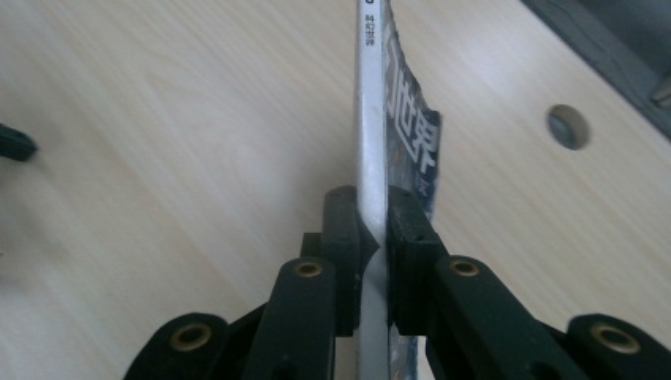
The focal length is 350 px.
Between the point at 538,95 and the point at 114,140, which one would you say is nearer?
the point at 114,140

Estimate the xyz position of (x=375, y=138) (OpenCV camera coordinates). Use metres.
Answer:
(0.011, -0.013, 0.091)

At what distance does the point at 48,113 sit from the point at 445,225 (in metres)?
0.306

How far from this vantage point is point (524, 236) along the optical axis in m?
0.289

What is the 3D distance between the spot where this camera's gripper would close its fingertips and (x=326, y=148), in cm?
16.9

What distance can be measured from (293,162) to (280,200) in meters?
0.032

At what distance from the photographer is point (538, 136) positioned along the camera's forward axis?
0.323 metres

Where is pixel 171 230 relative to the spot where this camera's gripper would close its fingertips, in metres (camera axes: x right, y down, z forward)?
(-0.121, 0.021, 0.123)

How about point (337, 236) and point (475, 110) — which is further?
point (475, 110)

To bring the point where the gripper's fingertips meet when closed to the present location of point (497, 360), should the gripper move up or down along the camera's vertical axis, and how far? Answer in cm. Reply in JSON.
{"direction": "down", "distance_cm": 1.7}

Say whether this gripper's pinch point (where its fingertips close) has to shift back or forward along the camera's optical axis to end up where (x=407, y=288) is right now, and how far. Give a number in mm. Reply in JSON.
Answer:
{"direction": "back", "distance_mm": 35}

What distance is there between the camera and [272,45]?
0.964 ft

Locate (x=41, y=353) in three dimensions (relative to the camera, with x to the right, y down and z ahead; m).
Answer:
(-0.173, 0.097, 0.202)

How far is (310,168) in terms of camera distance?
268 millimetres

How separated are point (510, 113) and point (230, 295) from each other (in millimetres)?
292

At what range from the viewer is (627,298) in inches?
11.48

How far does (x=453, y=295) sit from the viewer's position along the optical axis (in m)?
0.062

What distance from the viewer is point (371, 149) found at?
9.0cm

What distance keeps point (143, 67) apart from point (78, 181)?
0.099m

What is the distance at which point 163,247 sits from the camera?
231 millimetres

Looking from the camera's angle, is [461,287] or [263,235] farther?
[263,235]

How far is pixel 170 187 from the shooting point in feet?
0.798

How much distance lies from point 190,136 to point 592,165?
0.361m

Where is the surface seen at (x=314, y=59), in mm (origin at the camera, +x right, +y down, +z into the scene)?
(-18, -113, 298)

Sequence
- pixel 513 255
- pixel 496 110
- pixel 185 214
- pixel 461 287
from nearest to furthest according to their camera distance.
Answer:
pixel 461 287 < pixel 185 214 < pixel 513 255 < pixel 496 110

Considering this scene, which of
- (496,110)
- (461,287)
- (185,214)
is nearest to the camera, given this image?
(461,287)

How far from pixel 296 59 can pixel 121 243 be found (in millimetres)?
195
